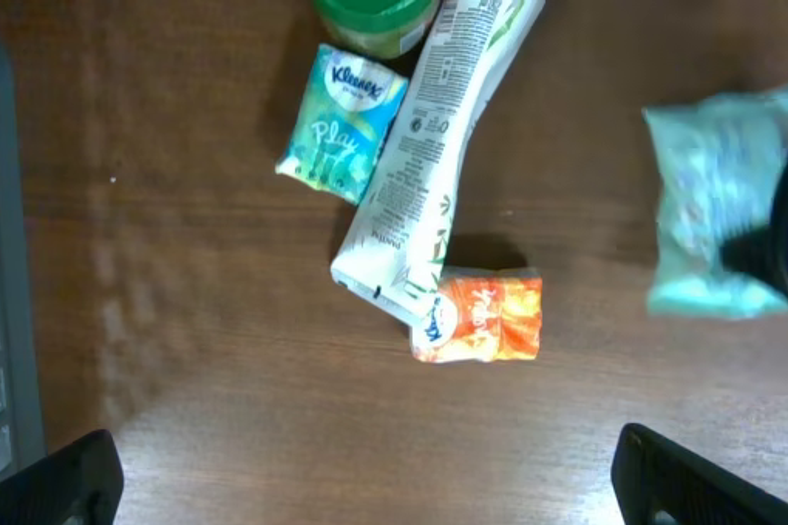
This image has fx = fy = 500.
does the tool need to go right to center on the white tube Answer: Yes
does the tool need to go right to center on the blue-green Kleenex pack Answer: No
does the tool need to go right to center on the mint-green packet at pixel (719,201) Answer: Yes
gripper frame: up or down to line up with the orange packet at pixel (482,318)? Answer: down
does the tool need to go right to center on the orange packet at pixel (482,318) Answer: Yes
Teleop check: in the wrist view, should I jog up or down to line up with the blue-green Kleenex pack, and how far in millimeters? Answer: up: 31
